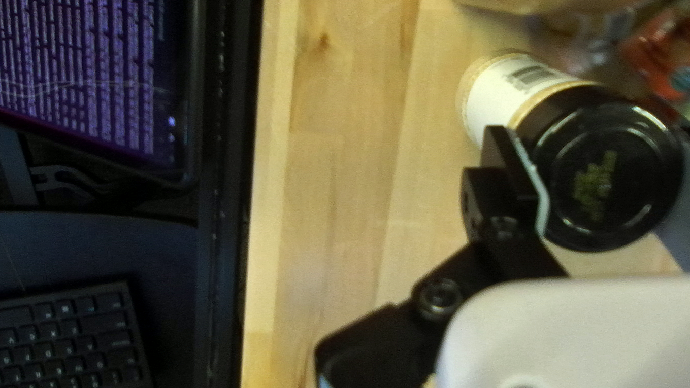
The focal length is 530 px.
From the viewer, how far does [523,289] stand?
3.66 inches

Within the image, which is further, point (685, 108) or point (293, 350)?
point (293, 350)

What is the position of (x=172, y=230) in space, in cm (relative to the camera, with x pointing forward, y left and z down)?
(50.1, 15.6, 3.2)

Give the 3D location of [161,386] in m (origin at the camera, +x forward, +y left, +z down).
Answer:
(0.558, 0.181, 0.190)

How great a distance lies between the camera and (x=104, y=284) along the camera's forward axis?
51.0 cm

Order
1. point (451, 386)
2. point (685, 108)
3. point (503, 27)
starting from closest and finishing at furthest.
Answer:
1. point (451, 386)
2. point (685, 108)
3. point (503, 27)

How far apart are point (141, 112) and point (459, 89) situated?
154 mm

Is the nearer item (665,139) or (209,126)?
(665,139)

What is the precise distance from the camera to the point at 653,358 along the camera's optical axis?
73mm

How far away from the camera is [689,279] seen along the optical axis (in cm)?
9.0

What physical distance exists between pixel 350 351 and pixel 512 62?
0.513 ft

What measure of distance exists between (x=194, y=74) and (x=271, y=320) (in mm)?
147

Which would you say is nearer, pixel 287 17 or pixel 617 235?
pixel 617 235

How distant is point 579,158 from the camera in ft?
0.453

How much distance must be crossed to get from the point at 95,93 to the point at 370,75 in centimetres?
13.6

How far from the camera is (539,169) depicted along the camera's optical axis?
14.1 centimetres

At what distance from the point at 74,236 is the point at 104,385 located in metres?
0.148

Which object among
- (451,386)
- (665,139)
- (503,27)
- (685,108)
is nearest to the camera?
(451,386)

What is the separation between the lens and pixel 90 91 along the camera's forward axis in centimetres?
26.8

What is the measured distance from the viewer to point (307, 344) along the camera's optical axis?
31.8 cm

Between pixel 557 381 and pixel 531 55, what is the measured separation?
0.700ft

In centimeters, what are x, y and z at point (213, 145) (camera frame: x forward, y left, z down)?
(26.9, 6.5, -2.5)

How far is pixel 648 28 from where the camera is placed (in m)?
0.226
